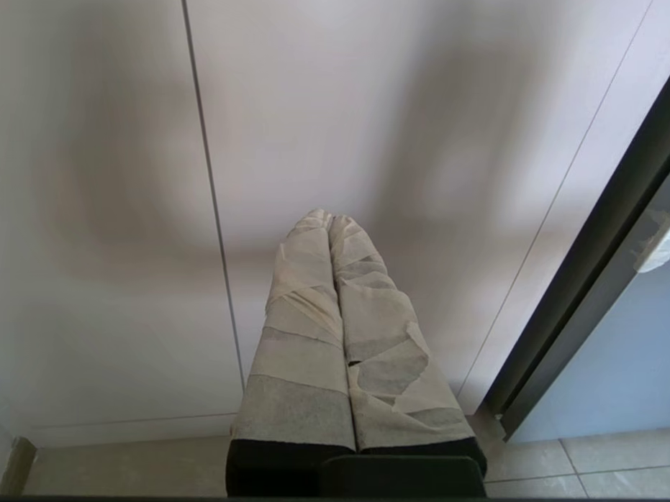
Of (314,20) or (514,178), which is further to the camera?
(514,178)

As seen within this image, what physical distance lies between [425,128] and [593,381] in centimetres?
62.1

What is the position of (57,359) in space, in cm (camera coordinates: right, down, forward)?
(-44.3, 17.4, 69.3)

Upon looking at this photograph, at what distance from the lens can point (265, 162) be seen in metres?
0.525

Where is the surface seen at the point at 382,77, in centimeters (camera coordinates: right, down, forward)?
(4.6, -17.7, 48.2)

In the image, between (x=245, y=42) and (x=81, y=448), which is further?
(x=81, y=448)

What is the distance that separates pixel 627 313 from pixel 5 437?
1.077 metres

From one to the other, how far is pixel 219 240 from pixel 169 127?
17.0 centimetres

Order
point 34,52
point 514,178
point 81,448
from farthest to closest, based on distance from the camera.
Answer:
point 81,448 → point 514,178 → point 34,52

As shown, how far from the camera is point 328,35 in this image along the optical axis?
44.0 centimetres

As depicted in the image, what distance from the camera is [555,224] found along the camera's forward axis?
0.689 metres

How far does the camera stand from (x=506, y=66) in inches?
19.80

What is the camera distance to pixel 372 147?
1.771ft

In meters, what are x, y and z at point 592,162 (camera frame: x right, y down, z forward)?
(0.320, -0.112, 0.620)

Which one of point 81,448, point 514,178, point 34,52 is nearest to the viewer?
point 34,52

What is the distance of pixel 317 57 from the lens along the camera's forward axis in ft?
1.487

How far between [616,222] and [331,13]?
49.7 cm

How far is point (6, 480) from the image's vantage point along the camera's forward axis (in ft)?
2.610

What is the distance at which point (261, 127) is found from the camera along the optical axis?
0.493m

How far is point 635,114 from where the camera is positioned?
58.1cm

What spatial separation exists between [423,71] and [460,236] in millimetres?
261

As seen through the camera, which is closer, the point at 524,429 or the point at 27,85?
the point at 27,85

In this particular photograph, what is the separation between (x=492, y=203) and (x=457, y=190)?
0.194ft
